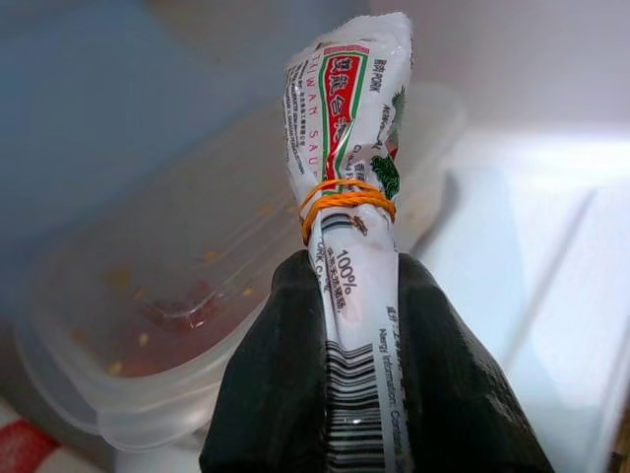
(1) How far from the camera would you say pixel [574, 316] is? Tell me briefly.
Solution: Judging by eye, pixel [574, 316] is 6.6 in from the camera.
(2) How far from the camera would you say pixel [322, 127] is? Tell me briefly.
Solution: Judging by eye, pixel [322, 127] is 3.8 in from the camera.
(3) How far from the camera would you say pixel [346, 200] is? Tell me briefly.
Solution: Judging by eye, pixel [346, 200] is 3.3 in from the camera.
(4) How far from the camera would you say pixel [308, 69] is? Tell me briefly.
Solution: Judging by eye, pixel [308, 69] is 4.2 in from the camera.
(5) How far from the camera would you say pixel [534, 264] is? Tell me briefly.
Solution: Judging by eye, pixel [534, 264] is 7.6 in from the camera.
